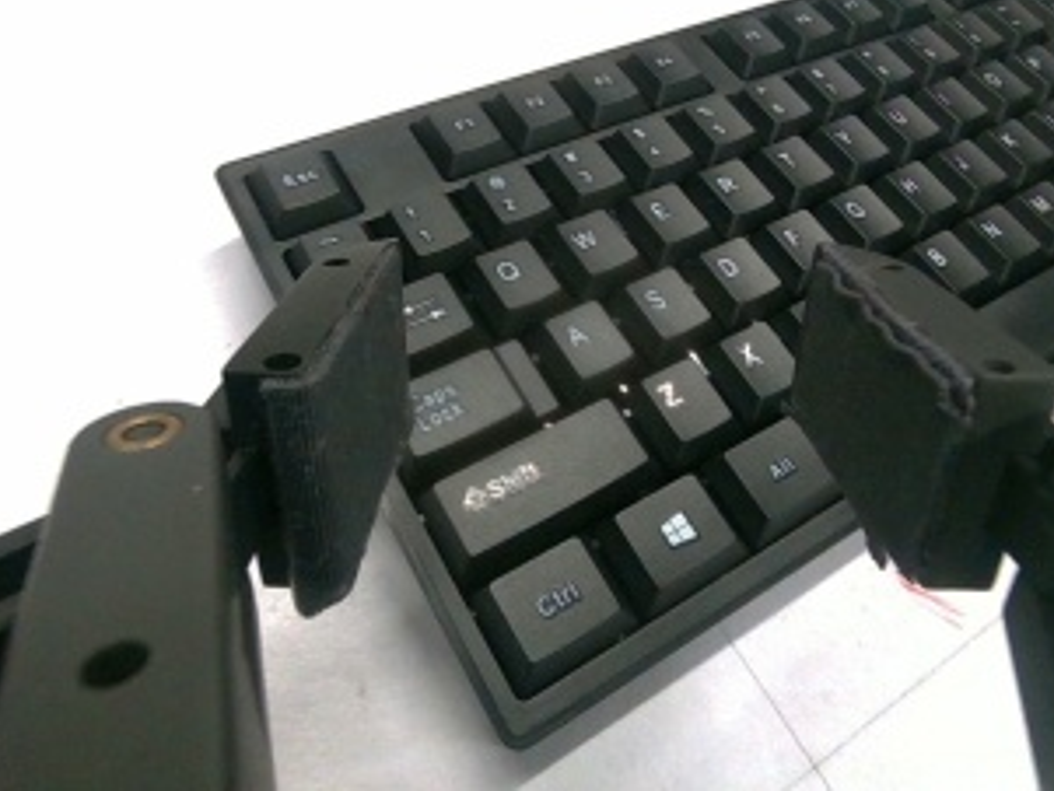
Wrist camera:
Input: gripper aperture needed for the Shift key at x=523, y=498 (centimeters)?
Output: 1.8 centimeters
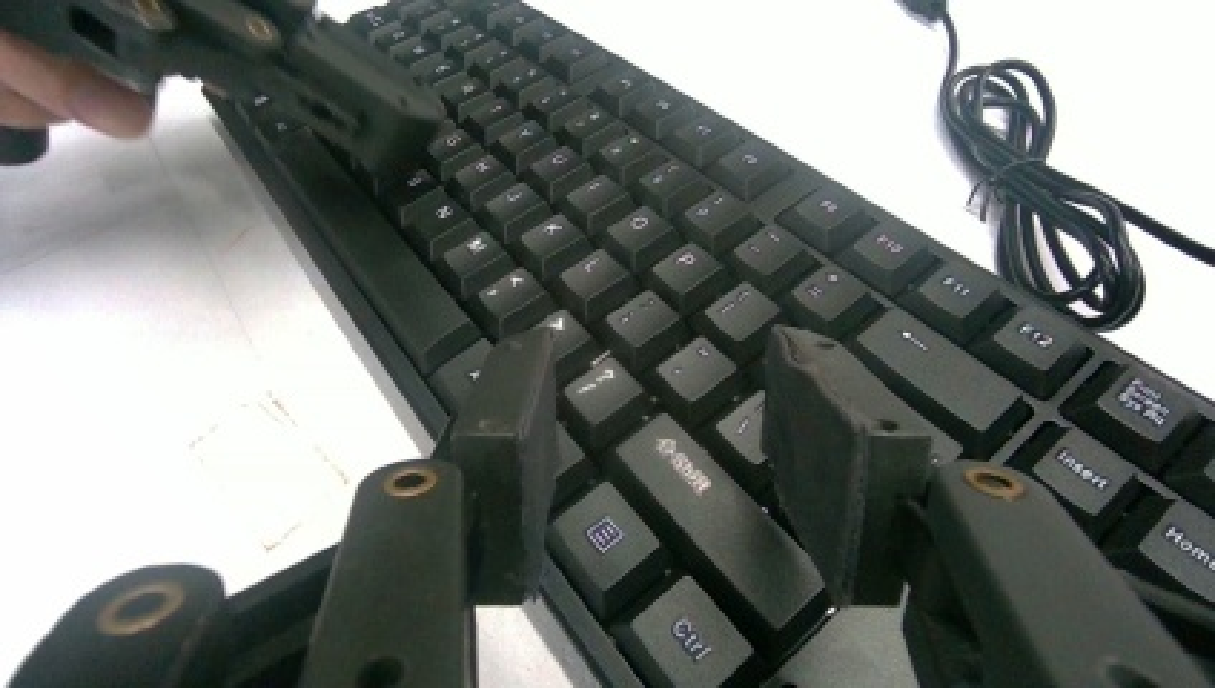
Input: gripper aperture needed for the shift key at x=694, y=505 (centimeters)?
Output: 1.7 centimeters
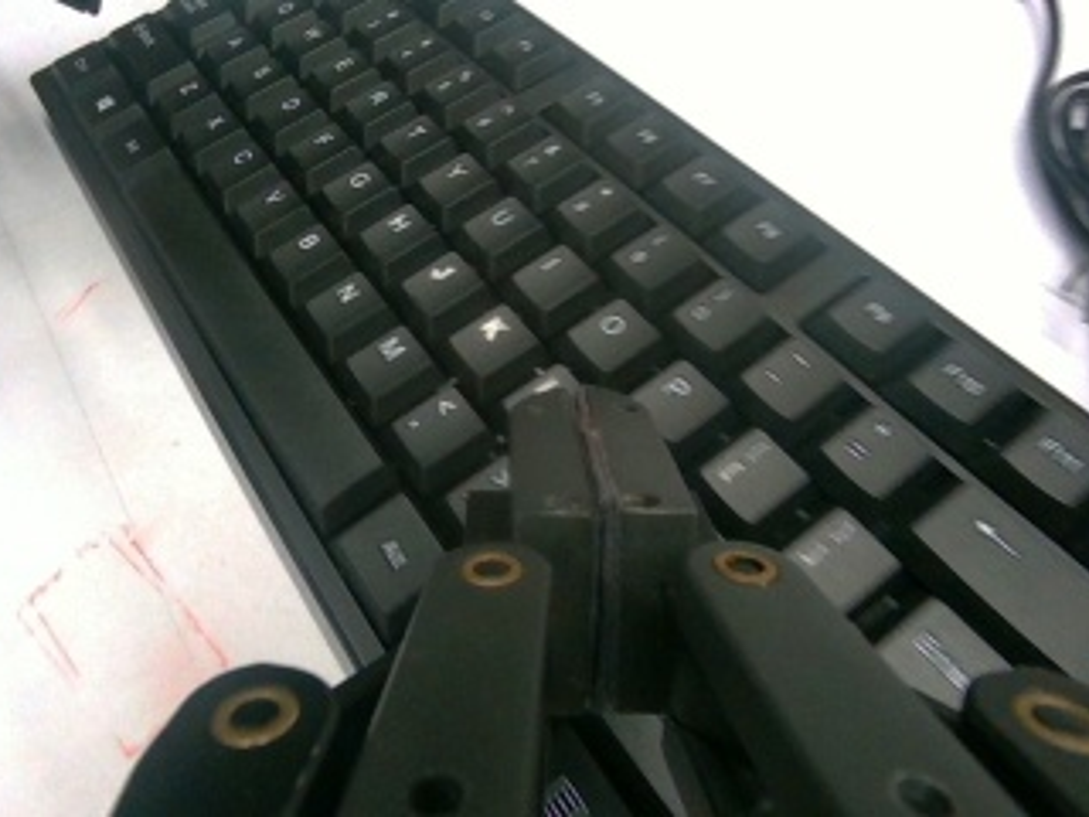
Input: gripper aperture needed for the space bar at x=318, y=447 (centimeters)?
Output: 1.6 centimeters
